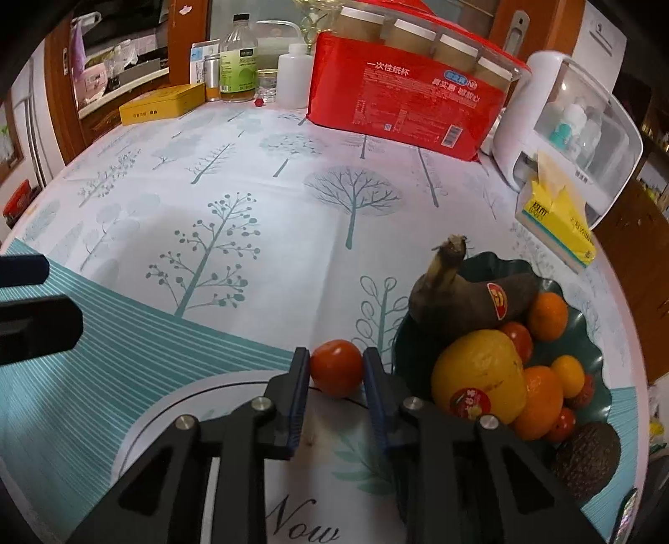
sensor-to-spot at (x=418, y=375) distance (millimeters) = 122
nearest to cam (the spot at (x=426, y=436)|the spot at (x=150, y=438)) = spot at (x=426, y=436)
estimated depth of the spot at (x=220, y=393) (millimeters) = 119
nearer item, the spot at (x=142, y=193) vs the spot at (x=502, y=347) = spot at (x=502, y=347)
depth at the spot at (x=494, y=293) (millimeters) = 134
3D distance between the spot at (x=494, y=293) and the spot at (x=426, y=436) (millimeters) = 109
